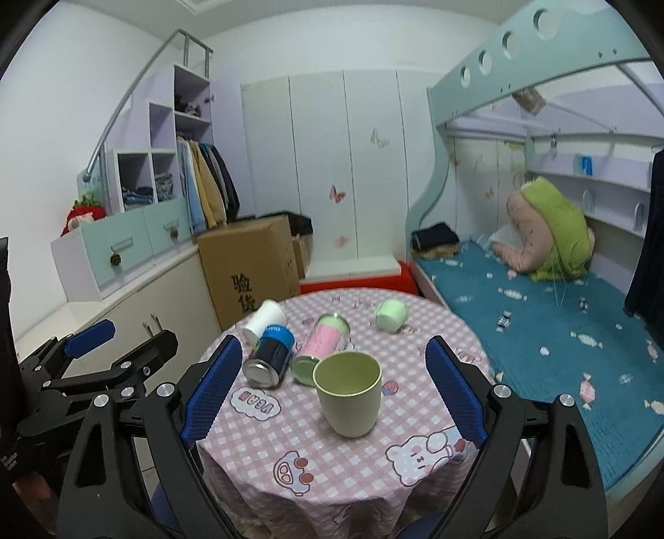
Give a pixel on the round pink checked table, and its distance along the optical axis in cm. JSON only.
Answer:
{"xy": [340, 477], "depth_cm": 22.9}

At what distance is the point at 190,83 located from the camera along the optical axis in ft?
4.172

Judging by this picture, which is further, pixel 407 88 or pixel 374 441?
pixel 407 88

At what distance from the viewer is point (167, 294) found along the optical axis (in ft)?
3.173

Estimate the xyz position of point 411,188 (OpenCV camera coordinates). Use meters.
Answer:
(0.584, -0.599, 1.759)

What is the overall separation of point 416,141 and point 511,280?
1.160 meters

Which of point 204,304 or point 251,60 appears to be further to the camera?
point 251,60

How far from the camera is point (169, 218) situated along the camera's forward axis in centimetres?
112.0

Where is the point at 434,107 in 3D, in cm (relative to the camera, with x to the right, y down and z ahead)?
(73.3, -115.1, 144.9)

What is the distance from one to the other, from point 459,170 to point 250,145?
1581mm

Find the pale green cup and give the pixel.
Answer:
[349,394]

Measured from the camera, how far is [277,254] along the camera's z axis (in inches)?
48.46

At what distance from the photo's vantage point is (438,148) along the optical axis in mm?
1610

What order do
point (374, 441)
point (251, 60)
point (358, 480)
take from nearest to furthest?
point (358, 480) → point (374, 441) → point (251, 60)

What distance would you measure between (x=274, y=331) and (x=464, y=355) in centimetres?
35.0

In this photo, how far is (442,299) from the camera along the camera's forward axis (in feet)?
3.909

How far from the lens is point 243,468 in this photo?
0.796 ft

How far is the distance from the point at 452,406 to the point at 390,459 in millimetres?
245

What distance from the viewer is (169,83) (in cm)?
99.2
